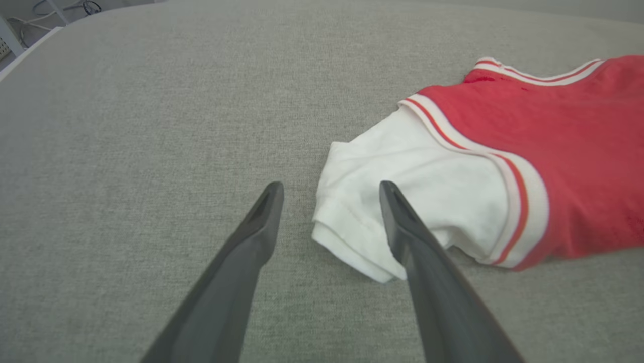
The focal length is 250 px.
Q: Estimate the distance from the camera to the point at column 446, row 187.
A: approx. 11.5 centimeters
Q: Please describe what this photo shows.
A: A red and white piece of clothing with striped trim lies on a grey, fabric-like surface. Two dark gripper fingers reach in from the bottom of the view. Some cables can be seen in the top left corner.
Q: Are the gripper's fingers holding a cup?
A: No, there is no cup between the fingers.
